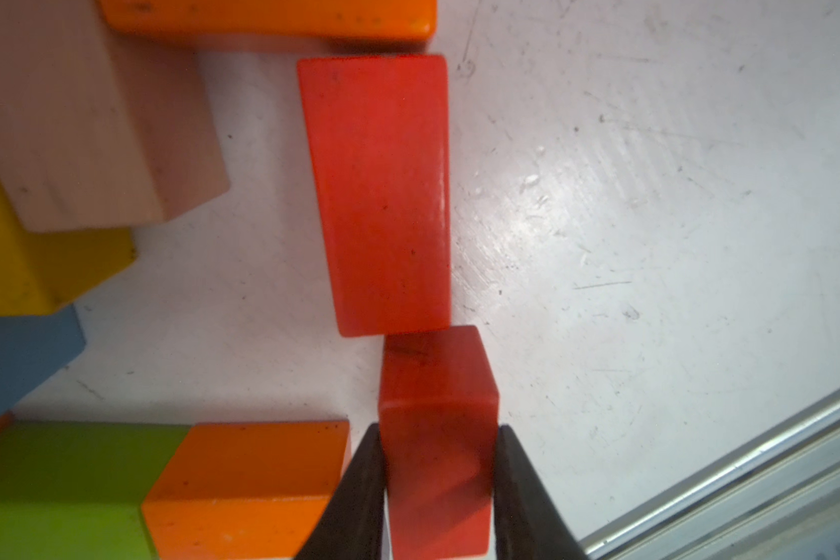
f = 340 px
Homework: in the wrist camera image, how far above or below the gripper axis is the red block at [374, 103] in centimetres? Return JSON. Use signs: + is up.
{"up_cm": 8.2}

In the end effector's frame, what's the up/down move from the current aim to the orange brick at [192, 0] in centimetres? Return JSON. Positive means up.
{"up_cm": 9.8}

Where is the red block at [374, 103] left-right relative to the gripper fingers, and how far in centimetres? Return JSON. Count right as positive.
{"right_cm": -1.2}

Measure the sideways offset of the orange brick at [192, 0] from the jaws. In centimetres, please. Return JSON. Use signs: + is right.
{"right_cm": -4.3}

